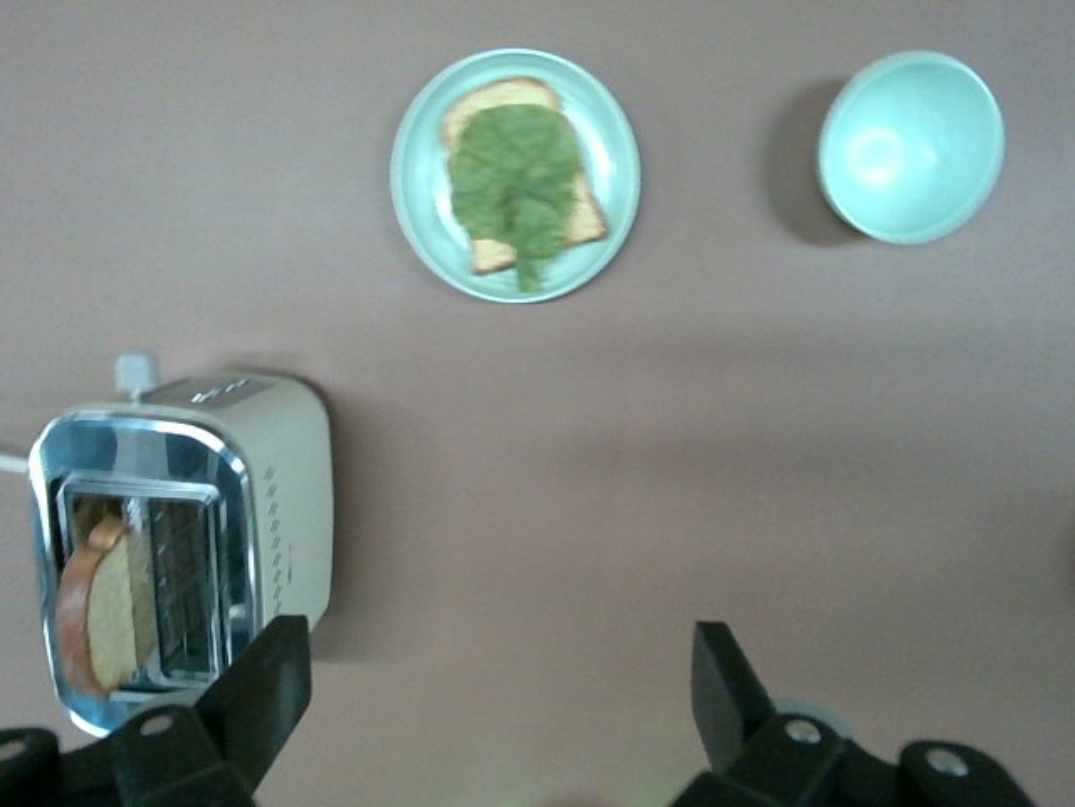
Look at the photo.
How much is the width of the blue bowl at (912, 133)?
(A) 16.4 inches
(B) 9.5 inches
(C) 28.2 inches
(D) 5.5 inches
(D) 5.5 inches
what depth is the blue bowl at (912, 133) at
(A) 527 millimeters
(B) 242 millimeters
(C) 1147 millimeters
(A) 527 millimeters
